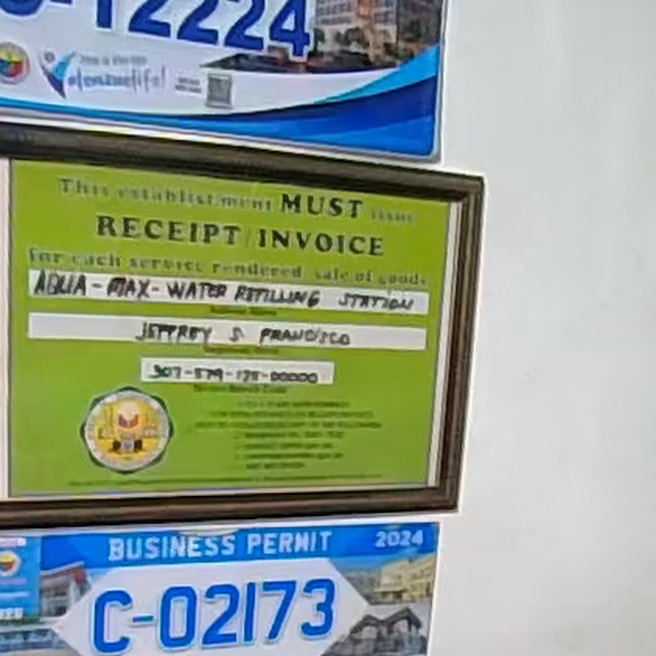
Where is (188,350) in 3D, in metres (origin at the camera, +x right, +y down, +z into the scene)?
(-0.084, 0.015, 0.576)

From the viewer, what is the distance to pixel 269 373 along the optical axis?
0.596 m

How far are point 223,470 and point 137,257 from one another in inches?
5.50

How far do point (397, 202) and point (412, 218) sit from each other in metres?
0.015

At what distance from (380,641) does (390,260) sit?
262 millimetres

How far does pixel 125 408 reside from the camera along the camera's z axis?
56.3 cm

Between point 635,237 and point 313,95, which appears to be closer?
point 313,95

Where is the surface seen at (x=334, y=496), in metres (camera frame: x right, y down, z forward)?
(0.005, 0.113, 0.620)

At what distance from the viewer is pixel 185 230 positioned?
1.876 ft

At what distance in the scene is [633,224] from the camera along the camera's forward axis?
68.8 cm

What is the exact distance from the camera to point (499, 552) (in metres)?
0.670

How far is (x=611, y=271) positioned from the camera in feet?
2.244

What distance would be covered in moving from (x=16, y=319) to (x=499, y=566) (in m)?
0.373

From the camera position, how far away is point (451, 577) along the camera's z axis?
660 millimetres

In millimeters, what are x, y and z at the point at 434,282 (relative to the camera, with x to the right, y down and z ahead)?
(71, -28, 632)

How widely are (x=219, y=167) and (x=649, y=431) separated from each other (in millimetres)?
378

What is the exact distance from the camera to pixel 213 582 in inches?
23.38

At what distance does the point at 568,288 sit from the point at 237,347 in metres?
0.242

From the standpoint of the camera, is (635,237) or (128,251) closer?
(128,251)

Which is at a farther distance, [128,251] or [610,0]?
[610,0]

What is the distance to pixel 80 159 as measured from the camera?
54.6cm
